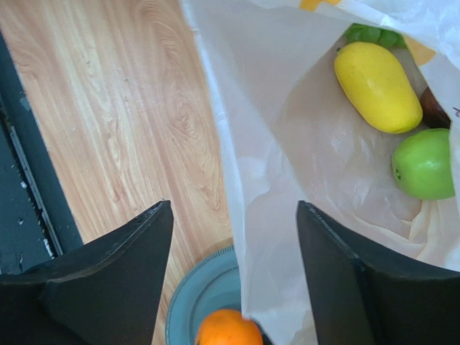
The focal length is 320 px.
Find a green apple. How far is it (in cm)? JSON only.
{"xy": [424, 164], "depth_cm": 32.9}
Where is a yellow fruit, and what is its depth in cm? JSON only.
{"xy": [377, 86], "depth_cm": 33.7}
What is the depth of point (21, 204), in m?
0.374
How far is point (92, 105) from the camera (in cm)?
37.0
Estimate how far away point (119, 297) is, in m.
0.085
